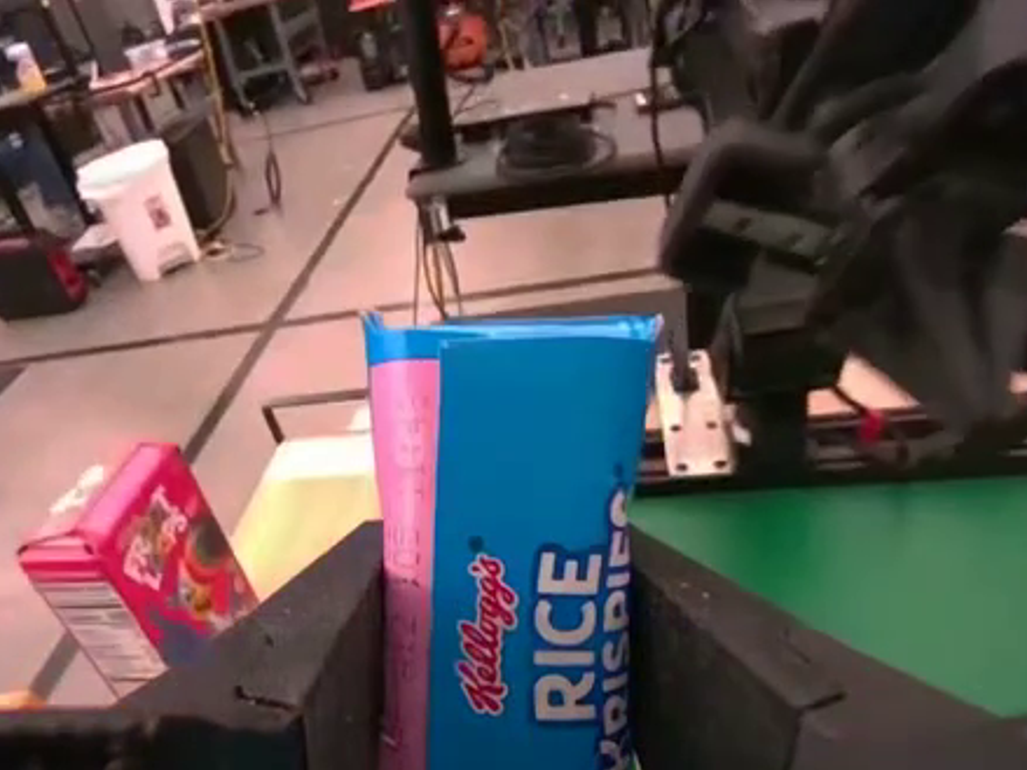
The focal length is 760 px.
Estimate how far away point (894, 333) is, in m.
0.258
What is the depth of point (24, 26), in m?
3.560
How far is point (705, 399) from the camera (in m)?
0.684
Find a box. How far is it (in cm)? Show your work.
Position in the image: (127, 558)
Opposite edges: (55, 610), (216, 524)
Apparent span = sqrt((216 - 55)^2 + (610 - 524)^2) = 183 px
Physical span: about 7.9 cm
Distance from the camera = focal length * physical span / apparent span = 760 * 7.9 / 183 = 32.8 cm
